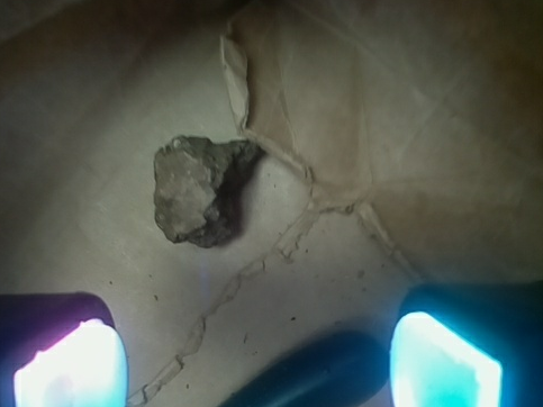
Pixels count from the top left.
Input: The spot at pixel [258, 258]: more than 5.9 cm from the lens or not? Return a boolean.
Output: True
